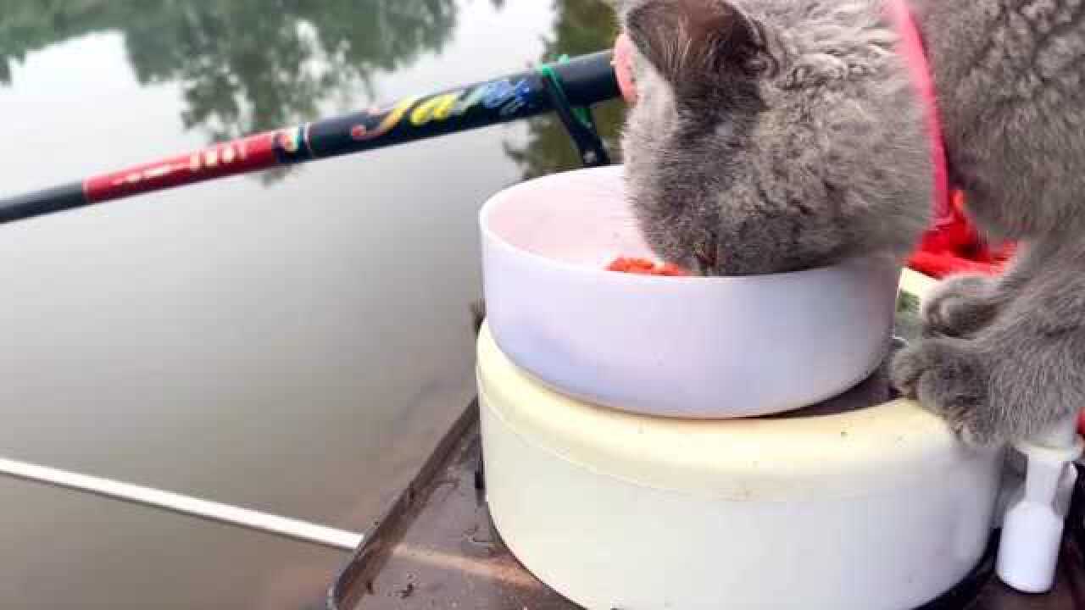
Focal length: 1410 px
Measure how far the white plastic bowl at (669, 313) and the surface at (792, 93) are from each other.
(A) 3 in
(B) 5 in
A
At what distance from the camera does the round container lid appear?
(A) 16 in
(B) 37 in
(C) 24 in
A
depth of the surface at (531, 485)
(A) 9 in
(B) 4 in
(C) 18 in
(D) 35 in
C
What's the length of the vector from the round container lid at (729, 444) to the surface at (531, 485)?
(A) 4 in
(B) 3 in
B
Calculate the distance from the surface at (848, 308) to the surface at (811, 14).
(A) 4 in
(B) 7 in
A
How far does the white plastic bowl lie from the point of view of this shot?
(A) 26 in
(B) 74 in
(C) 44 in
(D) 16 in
D
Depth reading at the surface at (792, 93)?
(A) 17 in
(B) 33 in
A
